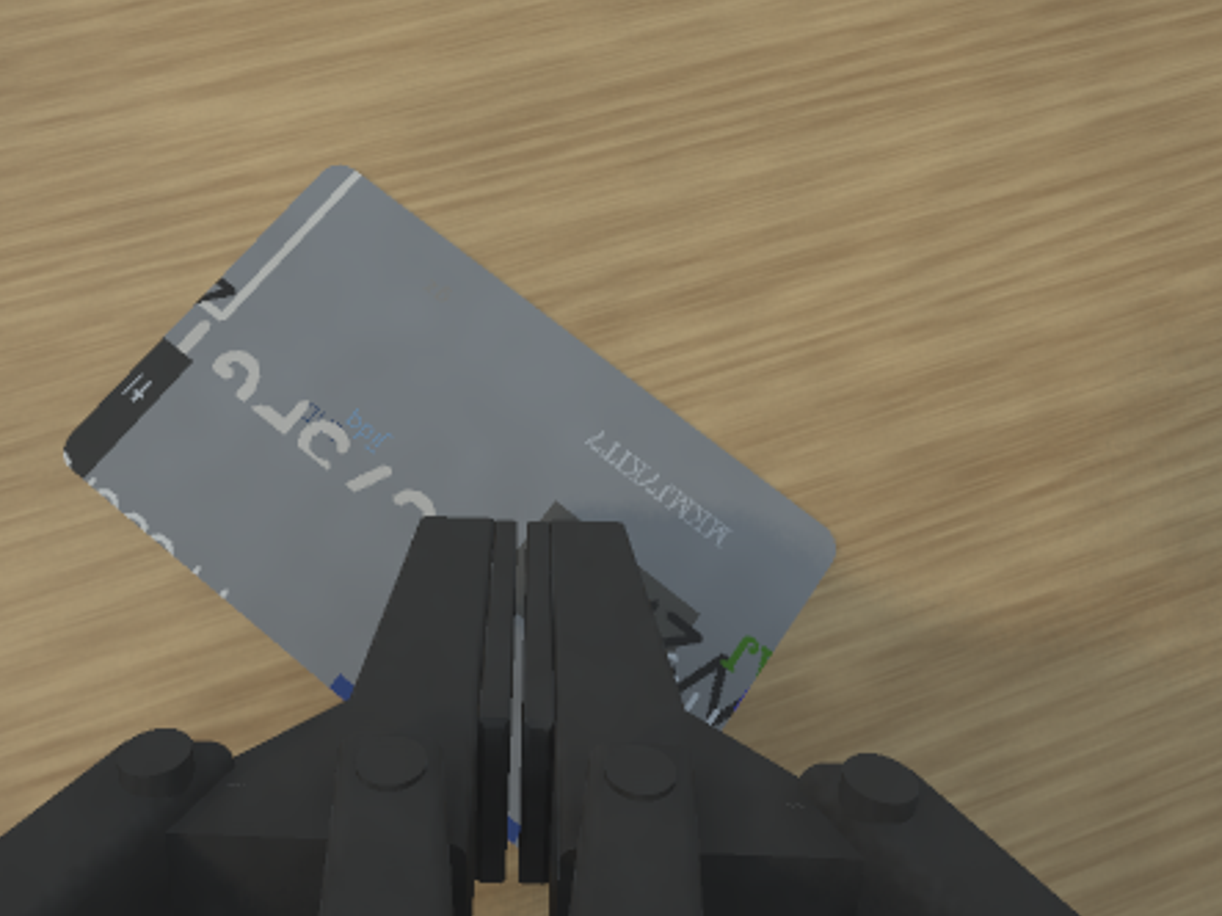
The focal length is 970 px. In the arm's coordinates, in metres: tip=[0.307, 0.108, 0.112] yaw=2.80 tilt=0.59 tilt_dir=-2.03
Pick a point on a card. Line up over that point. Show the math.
Card: at (412, 417)
Spot straight below the gripper: (509, 591)
Offset right in the image ~ -0.014 m
Offset up in the image ~ 0.021 m
Image right, in the arm's axes = (cos(yaw), sin(yaw)) = (cos(2.80), sin(2.80)) = (-0.942, 0.335)
Image up, in the arm's axes = (-sin(yaw), cos(yaw)) = (-0.335, -0.942)
Move = offset right * image right + offset up * image up = -0.014 * (-0.942, 0.335) + 0.021 * (-0.335, -0.942) = (0.006, -0.024) m
Target = tip + move = (0.307, 0.108) + (0.006, -0.024) = (0.313, 0.084) m
Length of the move = sqrt(0.006**2 + (-0.024)**2) = 0.025 m
Lined up before the move (within 0.02 m)? 0.025 >= 0.02, so no
